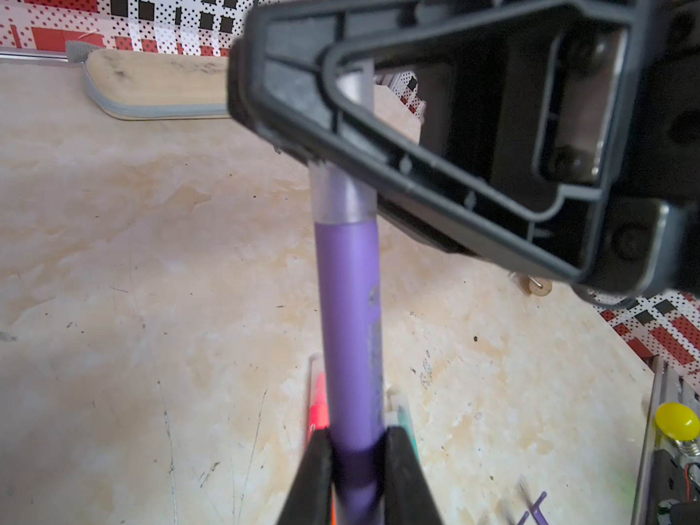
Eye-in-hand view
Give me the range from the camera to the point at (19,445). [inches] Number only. 7.5
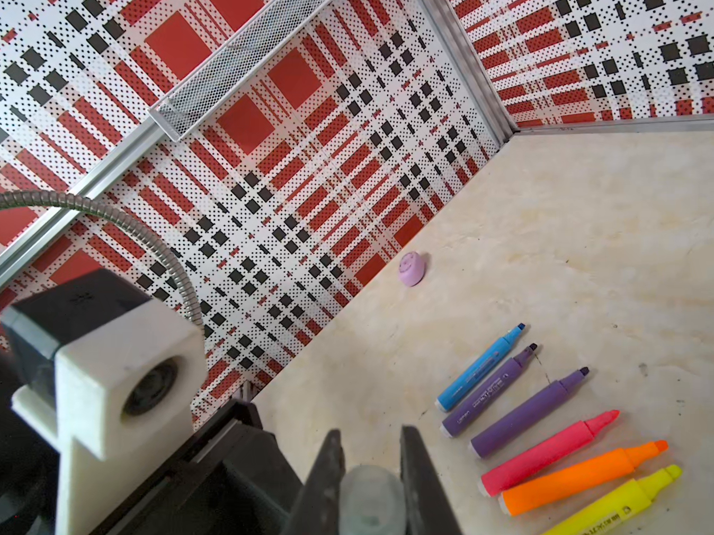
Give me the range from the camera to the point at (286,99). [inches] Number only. 24.4
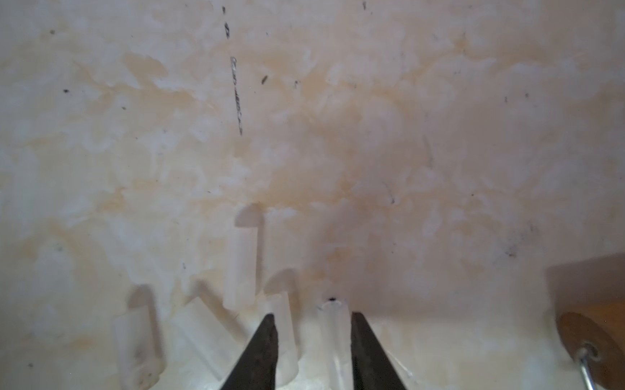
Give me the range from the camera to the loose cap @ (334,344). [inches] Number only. 4.9
